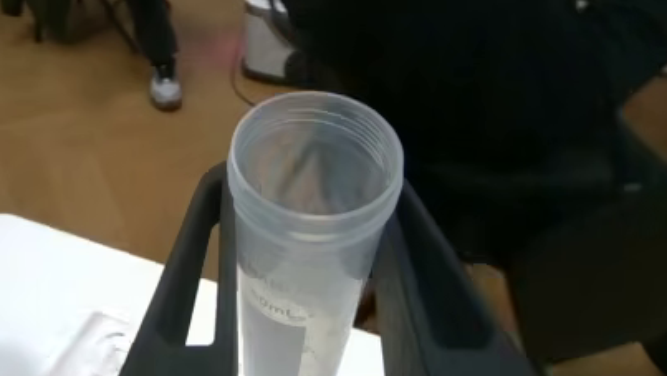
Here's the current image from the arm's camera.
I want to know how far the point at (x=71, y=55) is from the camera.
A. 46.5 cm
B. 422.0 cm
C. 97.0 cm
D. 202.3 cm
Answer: D
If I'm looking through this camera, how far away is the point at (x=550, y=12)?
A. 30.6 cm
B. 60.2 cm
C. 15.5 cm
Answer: B
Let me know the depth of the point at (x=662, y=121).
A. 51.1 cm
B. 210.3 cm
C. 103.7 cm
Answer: B
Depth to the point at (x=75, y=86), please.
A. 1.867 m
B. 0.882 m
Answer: A
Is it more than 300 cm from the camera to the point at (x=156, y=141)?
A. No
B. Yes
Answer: A
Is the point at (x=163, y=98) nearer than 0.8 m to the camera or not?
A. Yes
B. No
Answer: B
